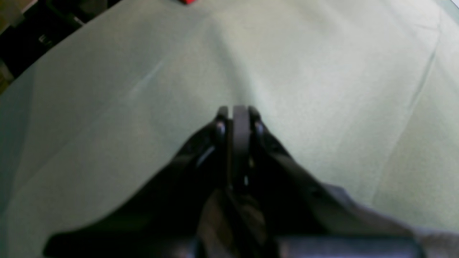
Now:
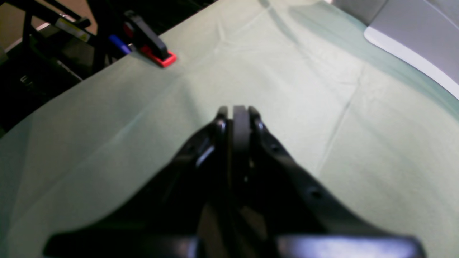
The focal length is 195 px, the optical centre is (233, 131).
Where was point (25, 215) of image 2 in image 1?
[32, 180]
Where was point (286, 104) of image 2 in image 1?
[349, 52]
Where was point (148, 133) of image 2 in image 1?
[171, 86]
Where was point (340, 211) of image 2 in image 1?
on the gripper
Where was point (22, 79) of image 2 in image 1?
[40, 39]
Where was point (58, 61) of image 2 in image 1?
[75, 18]
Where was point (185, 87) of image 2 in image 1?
[215, 29]
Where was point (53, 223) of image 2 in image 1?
[64, 192]
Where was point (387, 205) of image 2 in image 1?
out of view
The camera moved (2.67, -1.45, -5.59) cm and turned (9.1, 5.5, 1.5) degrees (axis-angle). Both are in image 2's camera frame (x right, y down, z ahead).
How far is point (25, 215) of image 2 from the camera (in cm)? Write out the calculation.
Match in image 1: (32, 180)
Lens distortion: too large to triangulate
Depth by eye ≈ 19.1 cm
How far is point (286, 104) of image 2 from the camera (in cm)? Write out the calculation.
Match in image 1: (349, 52)
Lens distortion: small
Without the rotation = (349, 52) rotated by (-9.1, -5.5, -1.5) degrees = (319, 87)
Disparity in x = 319 − 286 = 33 px
Pixels from centre = 319 − 233 = 86 px
Depth = (focal length × move right − pixels from centre × move ahead) ÷ disparity = (195 × 2.67 − 86 × (-5.59)) ÷ 33 = (520.65 − (-480.74)) ÷ 33 = 1001.39 ÷ 33 = 30.3 cm
